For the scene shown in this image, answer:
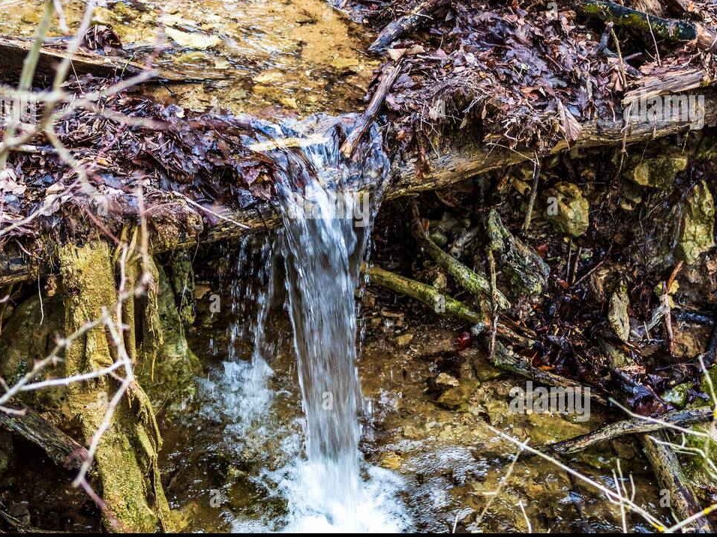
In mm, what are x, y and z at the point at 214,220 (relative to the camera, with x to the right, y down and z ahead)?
(-832, -278, 4058)

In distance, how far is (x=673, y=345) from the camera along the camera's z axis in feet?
19.1

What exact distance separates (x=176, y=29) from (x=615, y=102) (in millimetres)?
3236

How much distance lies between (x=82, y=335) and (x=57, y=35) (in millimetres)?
2148

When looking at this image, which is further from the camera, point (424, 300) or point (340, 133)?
point (424, 300)

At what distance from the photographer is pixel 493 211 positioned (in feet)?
18.7

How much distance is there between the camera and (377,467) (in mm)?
5051

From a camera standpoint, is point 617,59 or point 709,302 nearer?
point 617,59

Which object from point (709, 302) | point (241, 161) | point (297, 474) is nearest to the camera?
point (241, 161)

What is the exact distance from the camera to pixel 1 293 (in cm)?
413

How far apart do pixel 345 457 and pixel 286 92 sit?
2.60 meters

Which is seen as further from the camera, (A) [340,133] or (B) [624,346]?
(B) [624,346]

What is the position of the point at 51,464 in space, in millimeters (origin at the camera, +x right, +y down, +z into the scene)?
(-1978, 1264, 4529)

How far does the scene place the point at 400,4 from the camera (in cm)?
548

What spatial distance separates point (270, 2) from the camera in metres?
5.78

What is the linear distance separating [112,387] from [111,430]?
0.26 m

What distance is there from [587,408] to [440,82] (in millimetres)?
2737

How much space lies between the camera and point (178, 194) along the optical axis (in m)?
4.00

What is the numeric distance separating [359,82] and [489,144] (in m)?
1.06

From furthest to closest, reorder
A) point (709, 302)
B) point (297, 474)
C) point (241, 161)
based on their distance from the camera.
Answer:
point (709, 302) > point (297, 474) > point (241, 161)

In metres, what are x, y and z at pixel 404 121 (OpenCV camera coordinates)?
(0.29, -0.94, 4.53)

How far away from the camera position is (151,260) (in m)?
4.15
